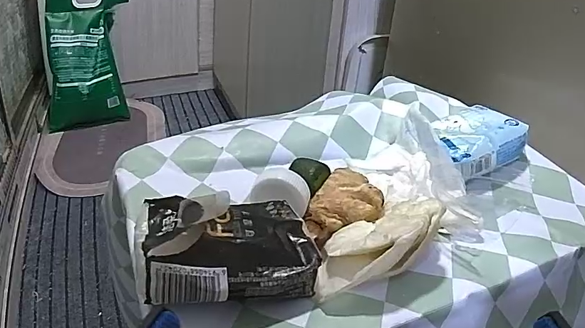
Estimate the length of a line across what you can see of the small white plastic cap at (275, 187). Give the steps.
True span ≈ 2.8 cm
Opposite edges: (255, 183), (310, 196)
Span in the image = sqrt((310 - 255)^2 + (196 - 183)^2) = 57 px
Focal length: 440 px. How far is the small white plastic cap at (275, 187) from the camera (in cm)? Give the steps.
Depth = focal length * true span / span in the image = 440 * 2.8 / 57 = 21.6 cm
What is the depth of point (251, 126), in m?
0.298
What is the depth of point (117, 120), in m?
1.185
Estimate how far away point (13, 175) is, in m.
0.752
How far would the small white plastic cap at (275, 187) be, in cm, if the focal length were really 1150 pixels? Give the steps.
Depth = focal length * true span / span in the image = 1150 * 2.8 / 57 = 56.5 cm
